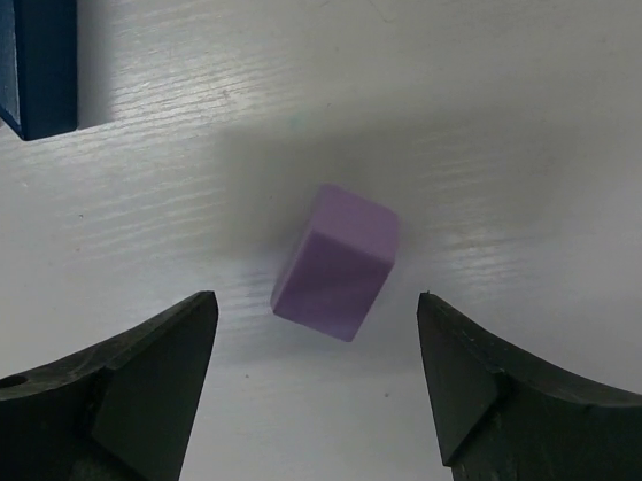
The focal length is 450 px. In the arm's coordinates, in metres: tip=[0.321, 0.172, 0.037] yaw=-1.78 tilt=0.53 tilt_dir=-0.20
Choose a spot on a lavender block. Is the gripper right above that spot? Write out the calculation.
Lavender block: at (338, 262)
Going straight down, the gripper lands at: (315, 304)
Error right in the image: about 0.008 m
Error up in the image: about 0.015 m
Image right, in the arm's axes = (cos(yaw), sin(yaw)) = (cos(-1.78), sin(-1.78)) = (-0.208, -0.978)
Image up, in the arm's axes = (-sin(yaw), cos(yaw)) = (0.978, -0.208)
Move = error right * image right + error up * image up = 0.008 * (-0.208, -0.978) + 0.015 * (0.978, -0.208) = (0.013, -0.011) m
New position = tip + move = (0.321, 0.172) + (0.013, -0.011) = (0.334, 0.161) m
Length of the move = sqrt(0.013^2 + (-0.011)^2) = 0.017 m
Lined up (within 0.02 m)? 0.017 < 0.02, so yes
